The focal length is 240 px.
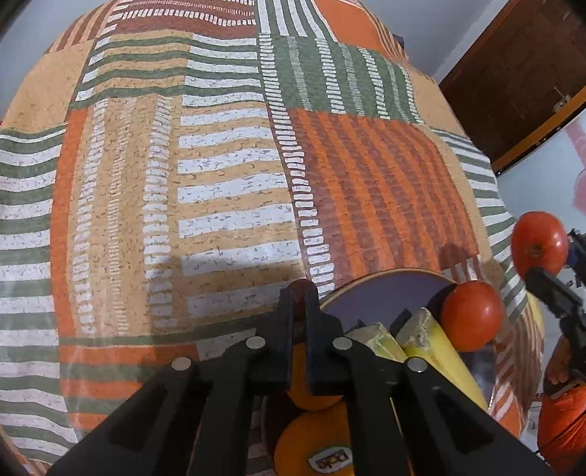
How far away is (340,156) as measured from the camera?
0.20m

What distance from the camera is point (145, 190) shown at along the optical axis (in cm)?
13.6

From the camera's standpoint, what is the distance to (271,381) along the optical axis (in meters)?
0.07

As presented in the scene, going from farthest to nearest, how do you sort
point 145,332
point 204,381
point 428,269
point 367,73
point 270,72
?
point 367,73 > point 270,72 > point 428,269 > point 145,332 > point 204,381

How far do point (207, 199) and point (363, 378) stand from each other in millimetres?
134

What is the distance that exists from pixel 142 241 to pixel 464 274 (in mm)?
260

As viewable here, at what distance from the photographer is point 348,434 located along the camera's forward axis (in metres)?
0.08

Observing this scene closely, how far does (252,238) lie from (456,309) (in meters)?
0.14

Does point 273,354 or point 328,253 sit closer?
point 273,354

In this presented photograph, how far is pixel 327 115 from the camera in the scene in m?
0.22

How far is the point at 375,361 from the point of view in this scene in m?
0.07

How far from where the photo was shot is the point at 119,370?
4.07 inches

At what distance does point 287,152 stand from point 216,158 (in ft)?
0.18

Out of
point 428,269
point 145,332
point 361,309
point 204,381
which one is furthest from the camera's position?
point 428,269

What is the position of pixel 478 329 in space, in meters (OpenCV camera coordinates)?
(0.119, 0.060, 0.114)

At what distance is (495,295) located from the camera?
4.69 inches

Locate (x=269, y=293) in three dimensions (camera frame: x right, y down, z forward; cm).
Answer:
(-1.4, 3.3, 14.0)

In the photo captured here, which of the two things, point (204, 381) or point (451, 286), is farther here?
point (451, 286)

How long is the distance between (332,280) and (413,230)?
0.09m

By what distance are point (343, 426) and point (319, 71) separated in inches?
12.18

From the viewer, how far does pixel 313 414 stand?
9.6 cm

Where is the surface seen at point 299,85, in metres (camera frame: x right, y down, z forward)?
(0.005, -0.161, 0.218)
